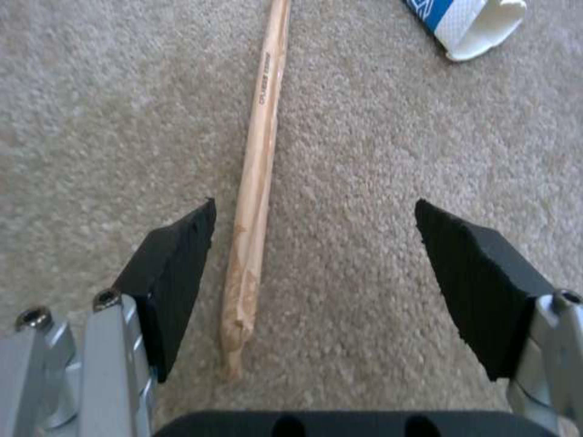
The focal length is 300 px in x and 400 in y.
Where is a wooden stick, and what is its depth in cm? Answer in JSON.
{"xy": [243, 274], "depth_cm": 13.2}
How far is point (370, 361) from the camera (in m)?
0.141
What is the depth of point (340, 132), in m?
0.193
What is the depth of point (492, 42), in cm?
24.8
